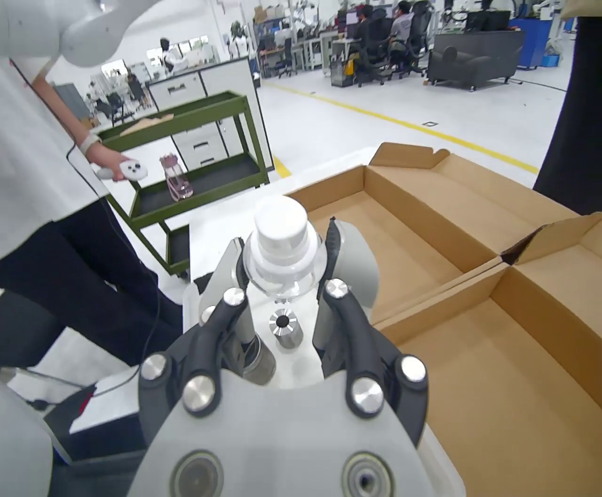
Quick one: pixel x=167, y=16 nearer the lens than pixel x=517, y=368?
No
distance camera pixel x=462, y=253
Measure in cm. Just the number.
31.8
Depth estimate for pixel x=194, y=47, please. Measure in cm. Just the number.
461.9
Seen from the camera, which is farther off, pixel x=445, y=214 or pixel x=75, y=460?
pixel x=75, y=460
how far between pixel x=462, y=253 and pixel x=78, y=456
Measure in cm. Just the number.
98.9
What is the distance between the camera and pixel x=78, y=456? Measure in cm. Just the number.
51.2
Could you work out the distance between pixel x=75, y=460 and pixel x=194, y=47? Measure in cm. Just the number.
648.9
